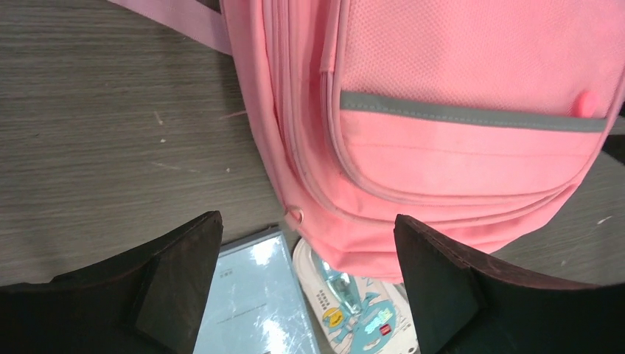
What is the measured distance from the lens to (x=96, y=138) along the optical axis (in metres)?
0.23

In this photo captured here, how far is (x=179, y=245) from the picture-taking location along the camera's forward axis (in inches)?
3.94

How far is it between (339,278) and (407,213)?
0.389 feet

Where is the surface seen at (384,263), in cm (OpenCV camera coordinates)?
(5.7, 6.8, 25.1)

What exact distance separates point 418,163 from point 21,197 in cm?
28.2

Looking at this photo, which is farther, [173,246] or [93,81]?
[93,81]

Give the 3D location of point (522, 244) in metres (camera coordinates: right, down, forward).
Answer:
(0.280, 0.089, 0.419)

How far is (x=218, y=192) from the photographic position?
0.28 metres

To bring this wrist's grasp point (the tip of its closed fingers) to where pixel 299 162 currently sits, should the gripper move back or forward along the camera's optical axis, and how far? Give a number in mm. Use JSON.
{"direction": "forward", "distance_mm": 47}

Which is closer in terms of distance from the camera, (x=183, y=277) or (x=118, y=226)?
(x=183, y=277)

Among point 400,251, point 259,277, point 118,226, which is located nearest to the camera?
point 400,251

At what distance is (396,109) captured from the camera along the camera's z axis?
18.0 centimetres

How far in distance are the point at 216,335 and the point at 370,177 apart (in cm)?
21.7

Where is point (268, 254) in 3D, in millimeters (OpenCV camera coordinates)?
(-40, 70, 290)

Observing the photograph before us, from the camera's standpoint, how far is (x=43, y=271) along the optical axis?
0.809 feet

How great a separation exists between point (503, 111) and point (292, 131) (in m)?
0.13

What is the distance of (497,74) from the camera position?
0.19 m

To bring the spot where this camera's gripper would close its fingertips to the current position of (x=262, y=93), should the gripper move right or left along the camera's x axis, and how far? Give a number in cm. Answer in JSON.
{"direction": "left", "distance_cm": 2.6}

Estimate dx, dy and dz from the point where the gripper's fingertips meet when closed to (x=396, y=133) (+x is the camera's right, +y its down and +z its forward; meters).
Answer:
(0.052, -0.044, 0.038)

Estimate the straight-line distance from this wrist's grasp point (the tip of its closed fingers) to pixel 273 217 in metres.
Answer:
0.15

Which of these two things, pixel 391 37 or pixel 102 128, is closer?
pixel 391 37

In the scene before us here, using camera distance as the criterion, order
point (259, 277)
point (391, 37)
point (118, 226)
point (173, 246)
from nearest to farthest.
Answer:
point (173, 246)
point (391, 37)
point (118, 226)
point (259, 277)

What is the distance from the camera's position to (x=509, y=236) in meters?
0.27

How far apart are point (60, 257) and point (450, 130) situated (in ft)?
0.99

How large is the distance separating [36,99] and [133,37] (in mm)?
78

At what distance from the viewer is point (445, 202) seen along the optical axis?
0.723 ft

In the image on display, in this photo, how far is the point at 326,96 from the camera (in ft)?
0.57
